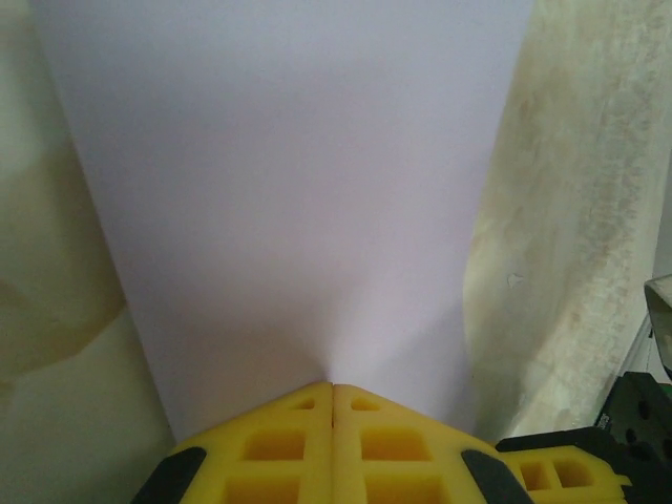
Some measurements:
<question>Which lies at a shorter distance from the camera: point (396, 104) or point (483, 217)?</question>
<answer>point (396, 104)</answer>
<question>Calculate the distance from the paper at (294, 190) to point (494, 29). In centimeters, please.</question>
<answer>9.5</answer>
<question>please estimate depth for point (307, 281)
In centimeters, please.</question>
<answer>8.6</answer>
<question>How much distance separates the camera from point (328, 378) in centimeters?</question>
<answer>9.7</answer>
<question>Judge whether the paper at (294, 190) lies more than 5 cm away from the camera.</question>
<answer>yep</answer>
